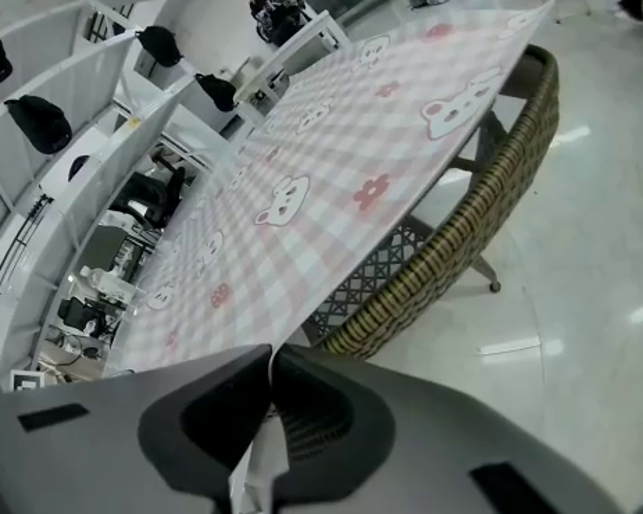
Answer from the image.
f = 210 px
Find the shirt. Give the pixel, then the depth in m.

not in frame

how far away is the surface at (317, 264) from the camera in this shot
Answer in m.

0.165 m

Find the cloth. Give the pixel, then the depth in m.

(318, 170), 0.225 m

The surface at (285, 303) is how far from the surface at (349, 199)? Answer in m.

0.102 m

